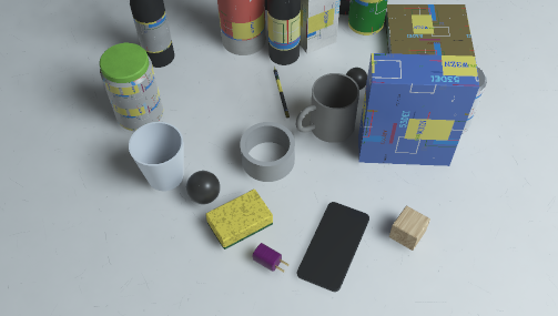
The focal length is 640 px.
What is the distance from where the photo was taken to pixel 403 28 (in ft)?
4.174

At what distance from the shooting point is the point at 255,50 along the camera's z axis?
1279mm

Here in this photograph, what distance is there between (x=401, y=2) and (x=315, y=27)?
23.5 cm

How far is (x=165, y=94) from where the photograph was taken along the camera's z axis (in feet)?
4.020

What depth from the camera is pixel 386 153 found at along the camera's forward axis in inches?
43.44

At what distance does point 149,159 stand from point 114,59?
6.89 inches

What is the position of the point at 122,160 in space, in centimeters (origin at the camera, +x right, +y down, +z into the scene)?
(-27.7, 0.4, 114.0)

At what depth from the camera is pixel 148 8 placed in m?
1.148

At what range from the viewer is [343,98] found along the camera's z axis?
1169 mm

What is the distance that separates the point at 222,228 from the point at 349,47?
48.4cm

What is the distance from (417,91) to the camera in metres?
0.971

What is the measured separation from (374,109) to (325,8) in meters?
0.287

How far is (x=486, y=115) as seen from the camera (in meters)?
1.186

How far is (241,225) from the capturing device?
1025mm

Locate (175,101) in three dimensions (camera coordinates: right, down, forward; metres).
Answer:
(-0.194, -0.106, 1.216)

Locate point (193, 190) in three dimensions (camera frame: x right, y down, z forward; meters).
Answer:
(-0.139, 0.052, 1.046)
